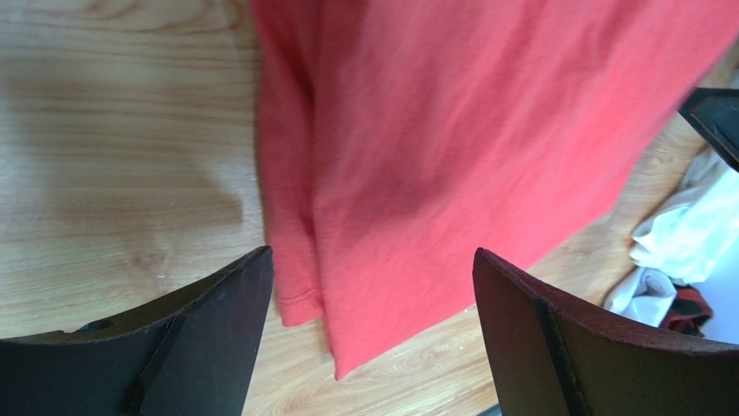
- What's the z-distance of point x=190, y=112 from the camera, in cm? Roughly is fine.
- Roughly 13 centimetres
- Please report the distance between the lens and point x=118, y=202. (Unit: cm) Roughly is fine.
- Roughly 13 centimetres
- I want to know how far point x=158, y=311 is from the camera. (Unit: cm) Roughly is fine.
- Roughly 8 centimetres
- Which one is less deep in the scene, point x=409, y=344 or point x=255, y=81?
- Point x=255, y=81
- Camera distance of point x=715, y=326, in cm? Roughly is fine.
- Roughly 61 centimetres
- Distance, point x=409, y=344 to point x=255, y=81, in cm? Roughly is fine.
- Roughly 23 centimetres
